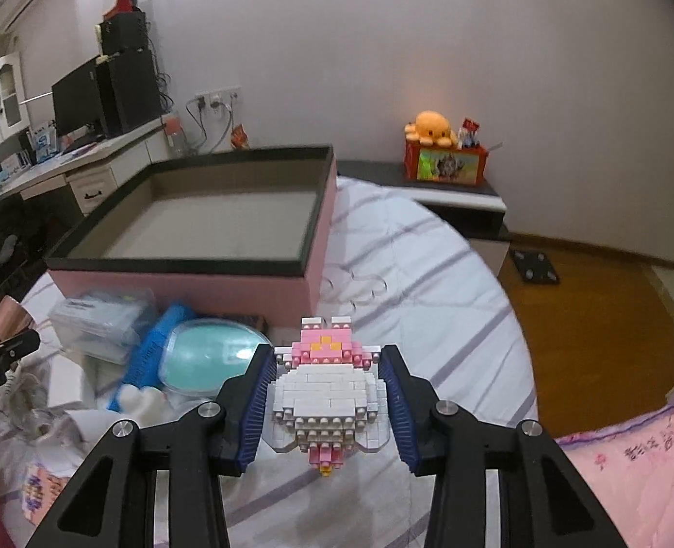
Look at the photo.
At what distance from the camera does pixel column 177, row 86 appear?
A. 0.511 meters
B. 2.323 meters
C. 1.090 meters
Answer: C
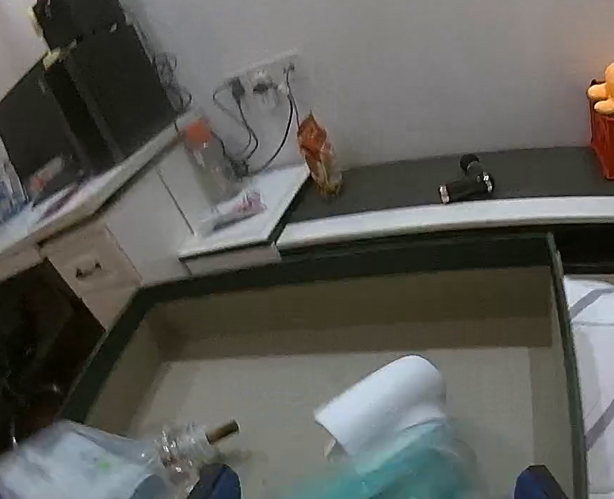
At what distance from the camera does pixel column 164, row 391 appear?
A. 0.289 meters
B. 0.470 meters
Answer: A
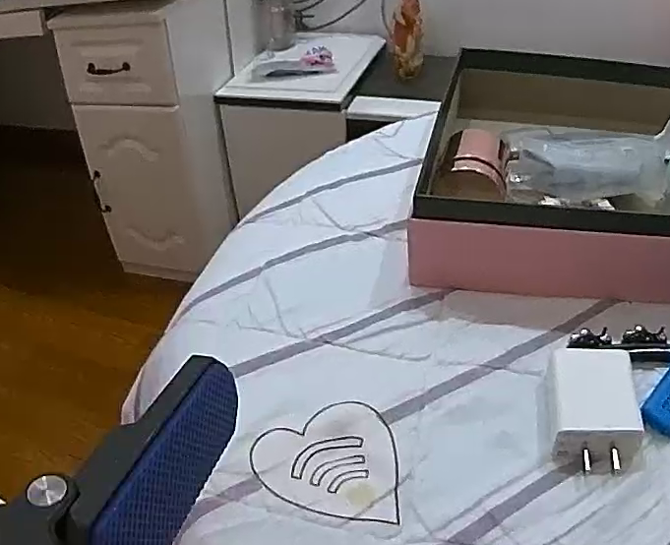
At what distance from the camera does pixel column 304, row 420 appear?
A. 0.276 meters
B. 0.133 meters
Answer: A
